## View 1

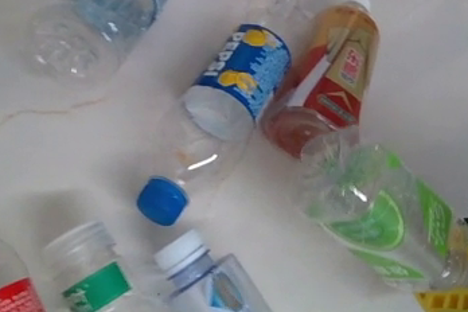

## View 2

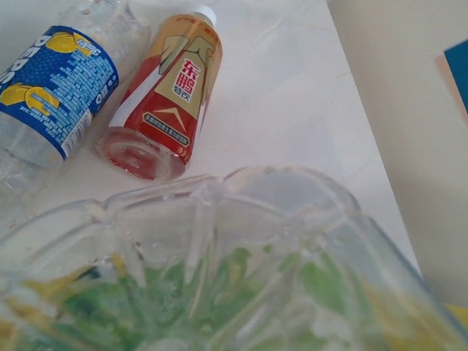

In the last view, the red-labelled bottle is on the left.
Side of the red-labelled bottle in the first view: right.
